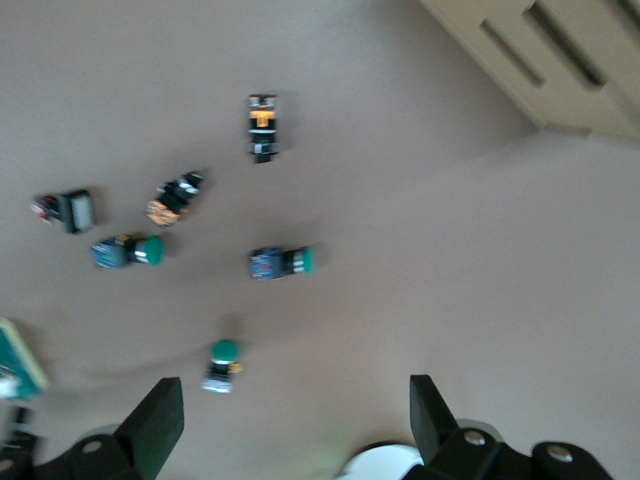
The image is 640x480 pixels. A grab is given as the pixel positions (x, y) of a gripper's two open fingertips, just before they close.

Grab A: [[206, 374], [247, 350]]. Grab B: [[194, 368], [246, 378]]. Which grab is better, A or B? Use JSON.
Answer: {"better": "B", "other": "slips"}

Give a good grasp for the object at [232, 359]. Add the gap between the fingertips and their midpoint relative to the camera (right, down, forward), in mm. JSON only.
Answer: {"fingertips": [[200, 355], [251, 369]], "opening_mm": 79, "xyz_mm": [-144, 182, 580]}

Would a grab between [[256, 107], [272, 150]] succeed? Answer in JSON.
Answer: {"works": false, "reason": "too_narrow"}

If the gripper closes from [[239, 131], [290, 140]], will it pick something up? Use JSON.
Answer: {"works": true}

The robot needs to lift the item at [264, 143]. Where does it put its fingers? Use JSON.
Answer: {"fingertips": [[243, 128], [285, 129]]}

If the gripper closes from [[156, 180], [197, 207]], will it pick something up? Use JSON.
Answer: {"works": true}

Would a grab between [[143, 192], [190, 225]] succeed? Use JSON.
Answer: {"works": true}

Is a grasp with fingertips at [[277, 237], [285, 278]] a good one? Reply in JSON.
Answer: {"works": true}

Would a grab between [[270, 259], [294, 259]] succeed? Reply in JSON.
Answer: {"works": false, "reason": "too_narrow"}

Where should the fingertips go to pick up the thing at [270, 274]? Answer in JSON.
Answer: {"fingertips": [[249, 259], [316, 260]]}

